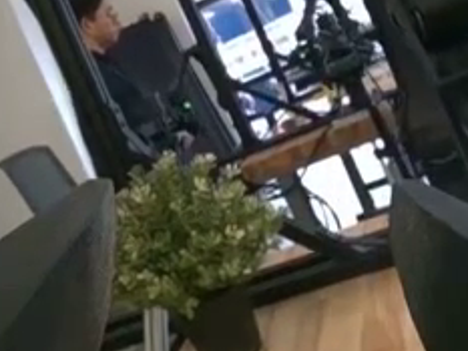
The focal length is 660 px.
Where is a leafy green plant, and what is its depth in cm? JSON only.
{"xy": [195, 225], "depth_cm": 62.8}
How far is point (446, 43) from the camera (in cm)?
42.3
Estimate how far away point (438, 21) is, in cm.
42.2
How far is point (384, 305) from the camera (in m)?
0.661
